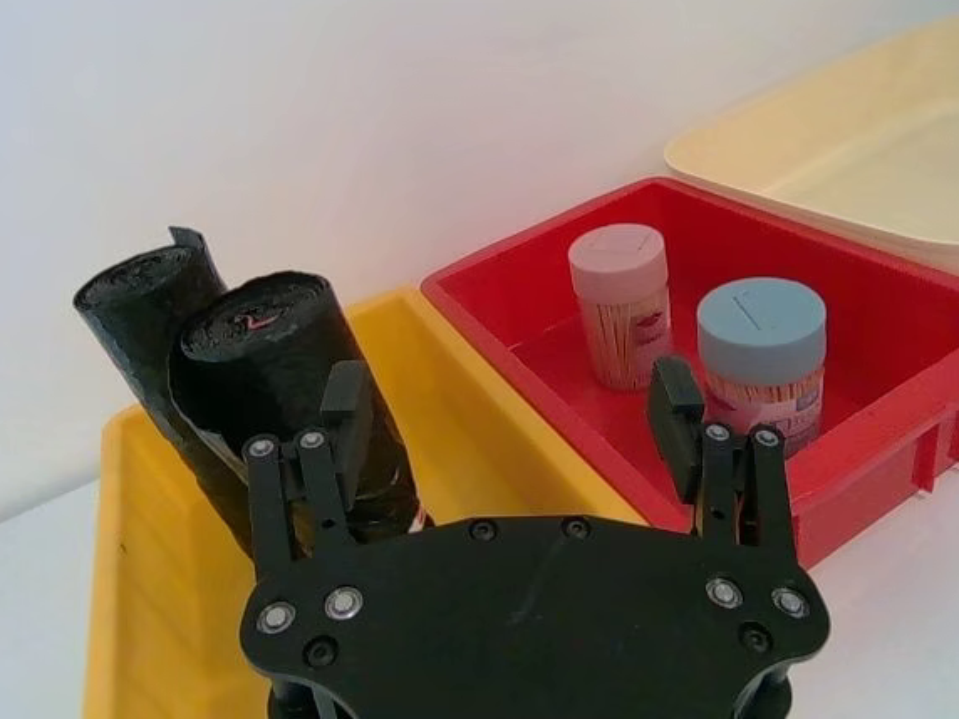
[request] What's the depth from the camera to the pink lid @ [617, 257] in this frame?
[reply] About 0.361 m
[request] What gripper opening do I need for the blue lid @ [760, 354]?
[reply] About 0.050 m
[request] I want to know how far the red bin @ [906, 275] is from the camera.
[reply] About 0.317 m
